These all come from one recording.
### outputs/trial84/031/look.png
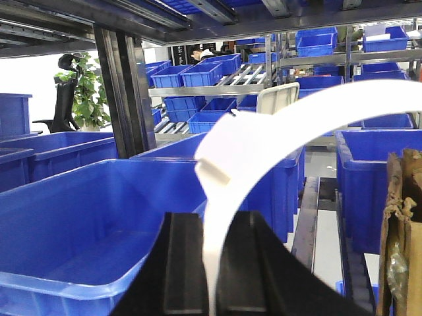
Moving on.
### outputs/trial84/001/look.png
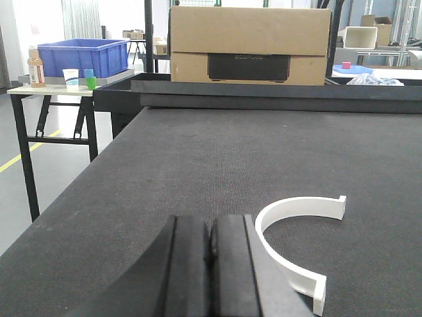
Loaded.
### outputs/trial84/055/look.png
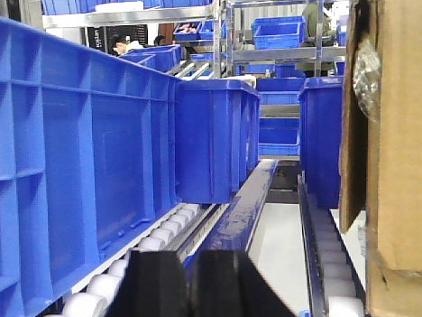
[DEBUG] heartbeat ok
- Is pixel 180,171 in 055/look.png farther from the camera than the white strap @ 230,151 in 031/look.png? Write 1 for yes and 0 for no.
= 1
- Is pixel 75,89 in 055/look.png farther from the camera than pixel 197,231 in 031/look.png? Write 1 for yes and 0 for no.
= 1
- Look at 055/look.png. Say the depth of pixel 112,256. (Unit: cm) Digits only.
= 38.1
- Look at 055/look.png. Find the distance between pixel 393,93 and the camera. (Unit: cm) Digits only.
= 25.7
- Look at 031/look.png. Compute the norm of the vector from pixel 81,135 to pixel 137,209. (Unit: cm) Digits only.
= 78.8
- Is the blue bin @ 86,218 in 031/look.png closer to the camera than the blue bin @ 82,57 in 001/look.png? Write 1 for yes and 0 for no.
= 1
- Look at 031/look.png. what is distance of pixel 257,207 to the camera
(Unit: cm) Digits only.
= 62.6
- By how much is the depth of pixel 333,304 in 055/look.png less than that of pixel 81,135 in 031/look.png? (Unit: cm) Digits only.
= 103.5
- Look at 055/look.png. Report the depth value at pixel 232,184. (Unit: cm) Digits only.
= 63.6
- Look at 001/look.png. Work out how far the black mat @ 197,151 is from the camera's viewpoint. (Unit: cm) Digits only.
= 64.0
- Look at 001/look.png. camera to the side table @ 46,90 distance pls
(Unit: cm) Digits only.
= 140.3
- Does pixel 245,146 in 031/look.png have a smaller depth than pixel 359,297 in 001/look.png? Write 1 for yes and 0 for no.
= 1
